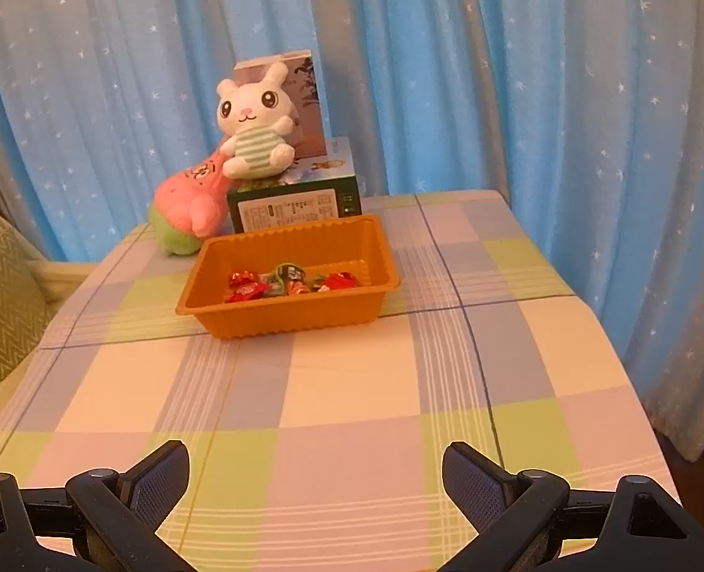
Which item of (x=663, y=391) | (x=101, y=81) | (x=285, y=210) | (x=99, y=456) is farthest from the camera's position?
(x=663, y=391)

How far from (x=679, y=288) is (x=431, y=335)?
840 mm

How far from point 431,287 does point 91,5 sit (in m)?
1.122

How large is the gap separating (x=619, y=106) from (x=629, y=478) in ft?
3.062

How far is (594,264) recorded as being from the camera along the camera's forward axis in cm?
97.5

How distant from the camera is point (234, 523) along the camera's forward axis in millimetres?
377

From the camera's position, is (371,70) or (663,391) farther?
(663,391)

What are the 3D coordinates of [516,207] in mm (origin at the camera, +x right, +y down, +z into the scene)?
(369, -181, 1005)

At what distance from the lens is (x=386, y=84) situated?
0.922 metres

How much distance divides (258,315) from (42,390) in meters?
0.341

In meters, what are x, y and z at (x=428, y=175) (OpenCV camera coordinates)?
(0.175, -0.254, 1.055)

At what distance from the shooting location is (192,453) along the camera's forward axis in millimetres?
452

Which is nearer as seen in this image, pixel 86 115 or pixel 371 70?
pixel 371 70

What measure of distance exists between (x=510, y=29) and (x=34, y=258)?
5.239ft

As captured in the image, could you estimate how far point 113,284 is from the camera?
78.0cm

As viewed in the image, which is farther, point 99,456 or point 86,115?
point 86,115

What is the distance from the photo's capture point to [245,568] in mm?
337

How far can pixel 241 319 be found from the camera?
573mm

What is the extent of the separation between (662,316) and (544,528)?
125.9cm

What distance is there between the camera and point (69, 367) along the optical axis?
592 millimetres

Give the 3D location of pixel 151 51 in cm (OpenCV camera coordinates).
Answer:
(-46.1, -57.5, 95.5)

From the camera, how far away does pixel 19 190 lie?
1.333m

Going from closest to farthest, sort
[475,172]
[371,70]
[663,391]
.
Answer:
[371,70] < [475,172] < [663,391]
